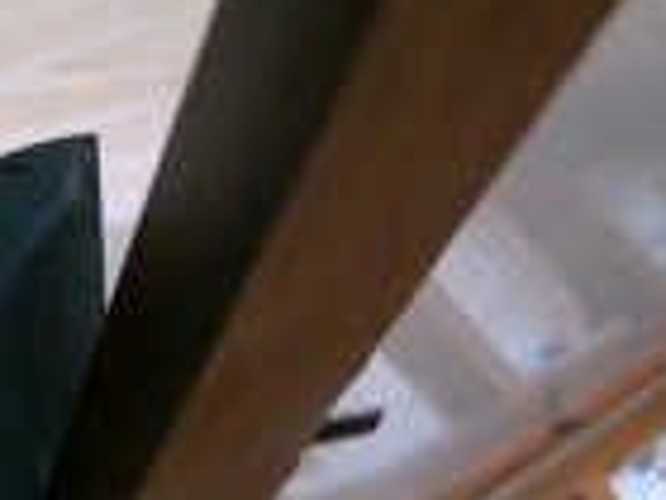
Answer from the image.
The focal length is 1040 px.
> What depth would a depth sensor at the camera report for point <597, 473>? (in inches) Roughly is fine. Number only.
9
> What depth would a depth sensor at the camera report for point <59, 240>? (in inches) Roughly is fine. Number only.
3
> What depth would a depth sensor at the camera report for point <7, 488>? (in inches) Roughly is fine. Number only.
3
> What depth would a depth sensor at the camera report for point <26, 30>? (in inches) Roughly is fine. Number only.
12
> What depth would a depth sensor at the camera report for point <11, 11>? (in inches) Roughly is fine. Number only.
12
